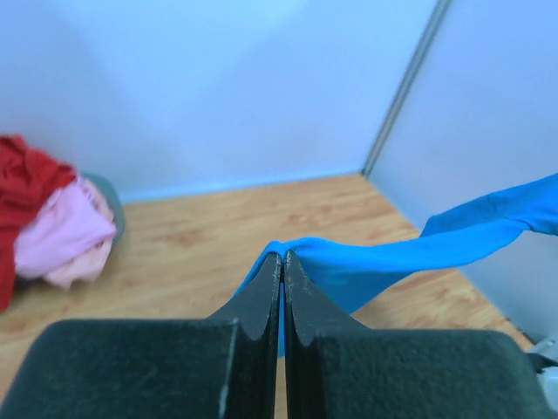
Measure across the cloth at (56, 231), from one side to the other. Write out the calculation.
True span ~ 11.0 cm
Opposite edges: (42, 206), (71, 259)
Span in the image = sqrt((71 - 42)**2 + (259 - 206)**2) = 60 px
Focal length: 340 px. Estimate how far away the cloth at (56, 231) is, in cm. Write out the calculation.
Distance from the camera = focal length * true span / span in the image = 340 * 11.0 / 60 = 62.3 cm
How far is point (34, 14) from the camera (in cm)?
55.9
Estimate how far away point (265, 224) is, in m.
0.90
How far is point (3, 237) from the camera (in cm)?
53.5
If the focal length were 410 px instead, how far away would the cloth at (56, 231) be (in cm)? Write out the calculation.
Distance from the camera = focal length * true span / span in the image = 410 * 11.0 / 60 = 75.2 cm
